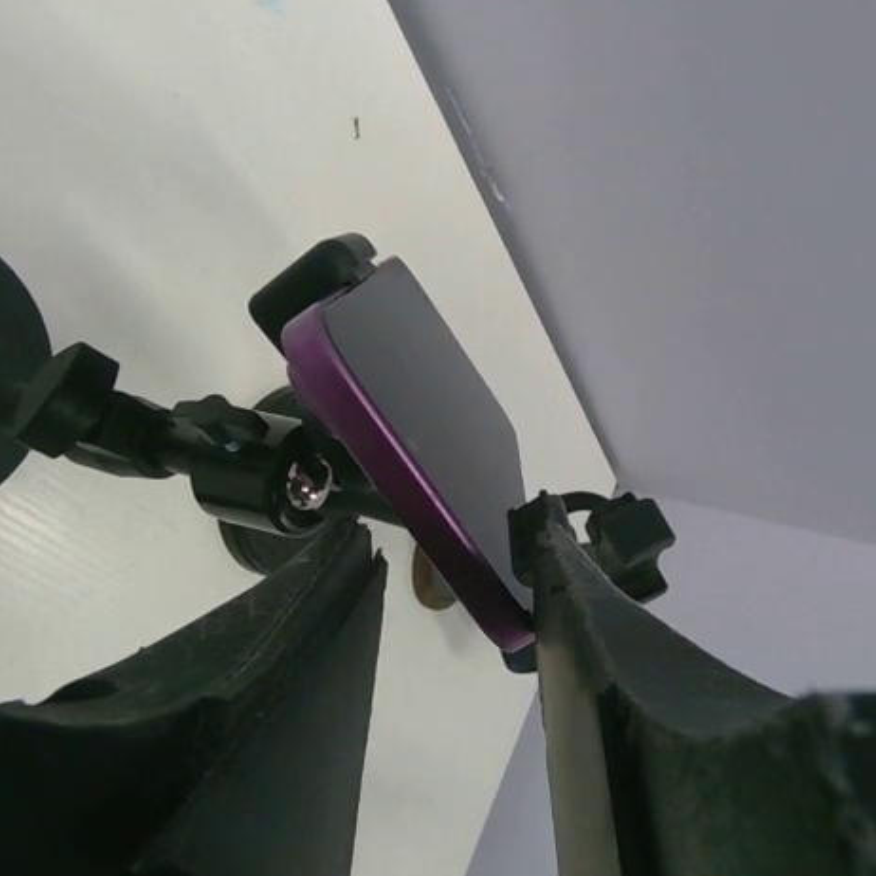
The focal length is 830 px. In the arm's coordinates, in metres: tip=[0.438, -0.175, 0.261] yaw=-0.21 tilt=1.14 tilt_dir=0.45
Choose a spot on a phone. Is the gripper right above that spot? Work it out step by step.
Phone: pixel (387, 382)
Going straight down, the gripper lands at: (453, 534)
Gap right in the image ≈ -0.003 m
Gap up in the image ≈ 0.028 m
Image right, in the arm's axes = (cos(yaw), sin(yaw)) = (cos(-0.21), sin(-0.21)) = (0.978, -0.208)
Image up, in the arm's axes = (-sin(yaw), cos(yaw)) = (0.208, 0.978)
Move = gap right · image right + gap up · image up = -0.003 · (0.978, -0.208) + 0.028 · (0.208, 0.978) = (0.003, 0.028) m
Target = tip + move = (0.438, -0.175) + (0.003, 0.028) = (0.441, -0.147) m
Distance to move = √(0.003² + 0.028²) = 0.028 m
Lined up (within 0.02 m)? 0.028 ≥ 0.02, so no
